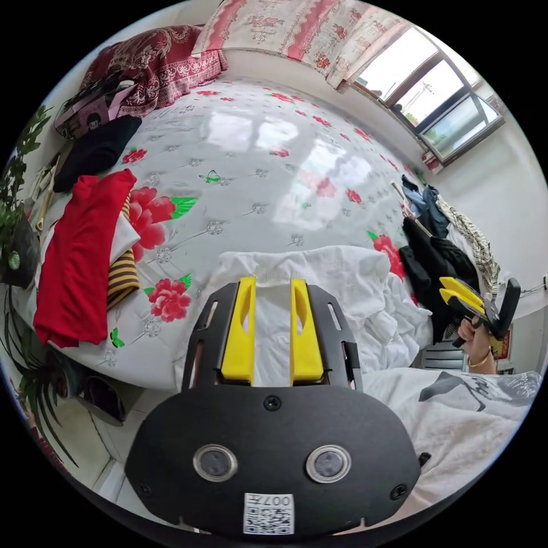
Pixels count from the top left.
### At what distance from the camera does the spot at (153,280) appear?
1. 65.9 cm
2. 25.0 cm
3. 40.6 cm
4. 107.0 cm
2.

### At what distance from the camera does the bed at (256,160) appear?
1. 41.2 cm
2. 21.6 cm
1.

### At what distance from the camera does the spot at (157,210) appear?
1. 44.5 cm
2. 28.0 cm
2.

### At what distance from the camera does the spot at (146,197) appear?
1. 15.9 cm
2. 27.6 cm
2.

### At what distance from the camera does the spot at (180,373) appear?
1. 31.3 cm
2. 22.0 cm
2.

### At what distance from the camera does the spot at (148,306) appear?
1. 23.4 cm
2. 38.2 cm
1.

